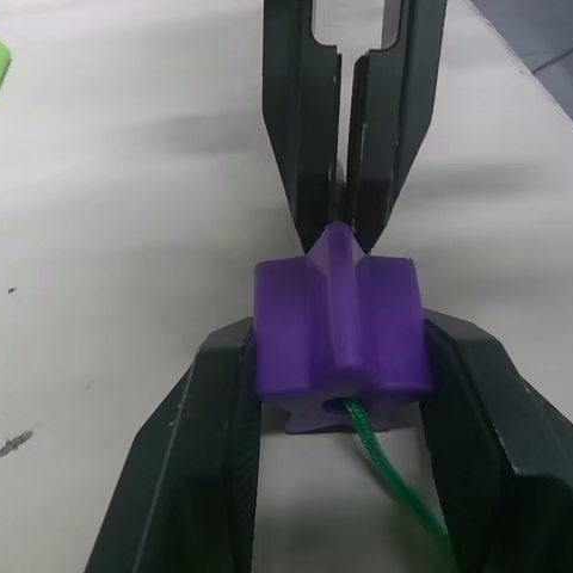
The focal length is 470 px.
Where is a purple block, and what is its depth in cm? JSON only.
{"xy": [338, 309], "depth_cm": 7.5}
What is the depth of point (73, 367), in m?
0.108
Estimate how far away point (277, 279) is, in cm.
8.8
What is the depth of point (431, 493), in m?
0.089
